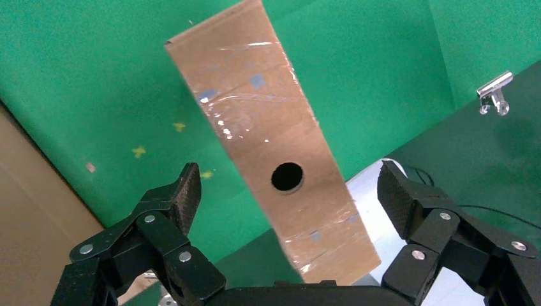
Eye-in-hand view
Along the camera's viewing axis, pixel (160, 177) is 36.9 centimeters out.
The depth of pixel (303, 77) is 40.5 centimeters.
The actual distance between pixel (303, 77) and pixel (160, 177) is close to 24.4 centimeters.
